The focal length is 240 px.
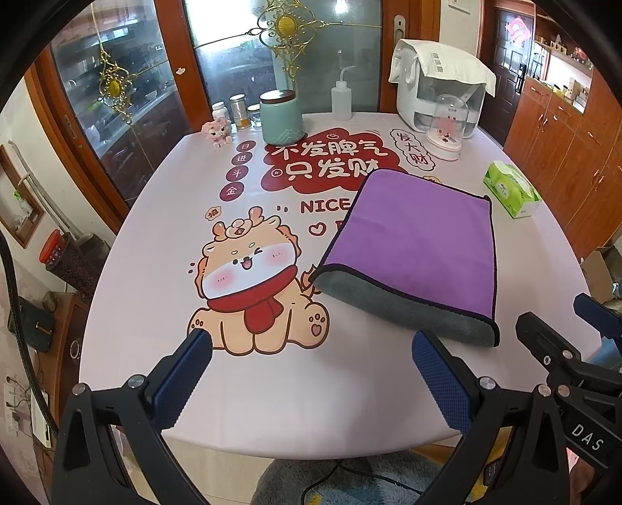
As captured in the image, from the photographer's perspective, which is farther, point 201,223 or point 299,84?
point 299,84

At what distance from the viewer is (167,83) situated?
134.2cm

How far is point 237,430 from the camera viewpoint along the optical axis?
241 millimetres

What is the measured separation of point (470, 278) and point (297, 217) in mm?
317

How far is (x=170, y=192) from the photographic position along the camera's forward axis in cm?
51.6

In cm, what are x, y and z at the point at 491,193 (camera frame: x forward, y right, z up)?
(44.1, 44.3, 17.0)

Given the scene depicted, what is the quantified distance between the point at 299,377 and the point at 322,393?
0.036m

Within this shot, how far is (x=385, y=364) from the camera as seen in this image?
27.7cm

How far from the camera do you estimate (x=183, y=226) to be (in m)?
0.441

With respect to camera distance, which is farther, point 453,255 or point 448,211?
point 448,211

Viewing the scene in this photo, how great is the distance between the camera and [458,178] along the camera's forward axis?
472mm

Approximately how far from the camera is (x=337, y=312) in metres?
0.322

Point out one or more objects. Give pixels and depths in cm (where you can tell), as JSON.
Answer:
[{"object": "glass dome", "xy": [447, 132]}, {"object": "teal canister", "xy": [281, 117], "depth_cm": 49.9}, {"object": "squeeze bottle", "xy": [341, 103], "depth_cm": 60.5}, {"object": "tablecloth", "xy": [163, 272], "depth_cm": 38.1}, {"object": "purple towel", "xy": [420, 245], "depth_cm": 36.8}, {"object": "white appliance", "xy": [439, 86], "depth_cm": 46.0}]

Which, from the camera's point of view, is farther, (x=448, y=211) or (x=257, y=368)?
(x=448, y=211)

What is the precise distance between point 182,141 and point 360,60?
671 millimetres

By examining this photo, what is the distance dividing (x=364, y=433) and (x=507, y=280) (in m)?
0.346

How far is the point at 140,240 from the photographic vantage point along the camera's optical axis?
0.435 m

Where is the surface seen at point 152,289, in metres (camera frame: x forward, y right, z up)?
(0.363, -0.282, -0.048)
